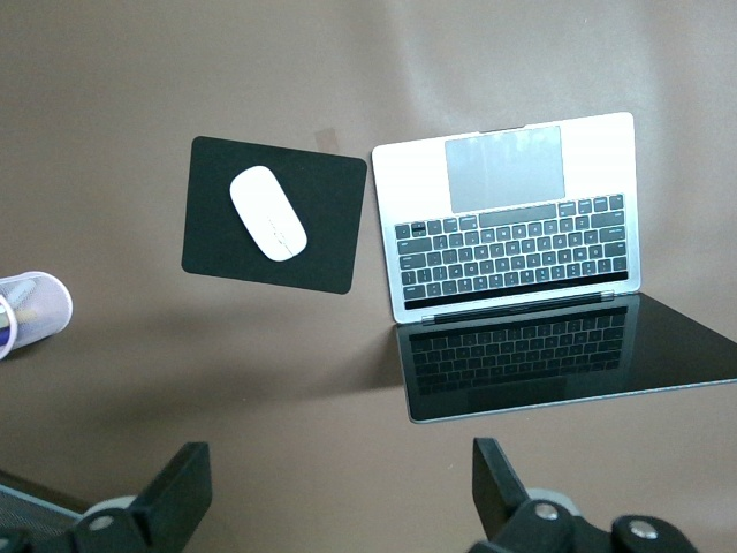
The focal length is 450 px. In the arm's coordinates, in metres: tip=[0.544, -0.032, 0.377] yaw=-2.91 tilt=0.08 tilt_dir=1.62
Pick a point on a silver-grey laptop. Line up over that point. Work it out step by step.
Silver-grey laptop: pixel (515, 218)
Where the gripper would land: (367, 281)
Offset right in the image: about 0.175 m
Offset up in the image: about 0.072 m
Image right, in the arm's axes = (cos(yaw), sin(yaw)) = (cos(-2.91), sin(-2.91)) = (-0.973, -0.230)
Image up, in the arm's axes = (-sin(yaw), cos(yaw)) = (0.230, -0.973)
Move = offset right * image right + offset up * image up = 0.175 * (-0.973, -0.230) + 0.072 * (0.230, -0.973) = (-0.154, -0.110) m
Target = tip + move = (0.544, -0.032) + (-0.154, -0.110) = (0.390, -0.142) m
Length of the move = sqrt((-0.154)^2 + (-0.110)^2) = 0.189 m
Lined up already (within 0.02 m)? 0.189 >= 0.02, so no
